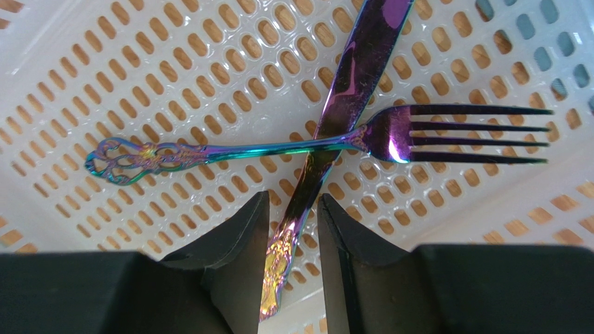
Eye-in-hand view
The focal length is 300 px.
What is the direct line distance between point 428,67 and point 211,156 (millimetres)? Approx. 109 mm
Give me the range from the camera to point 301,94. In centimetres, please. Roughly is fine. Approx. 14 cm
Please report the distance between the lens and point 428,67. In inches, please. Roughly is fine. Approx. 5 in
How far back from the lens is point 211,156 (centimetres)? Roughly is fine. Approx. 15 cm
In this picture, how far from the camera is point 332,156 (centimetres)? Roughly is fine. Approx. 14 cm
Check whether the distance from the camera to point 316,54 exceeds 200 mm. No
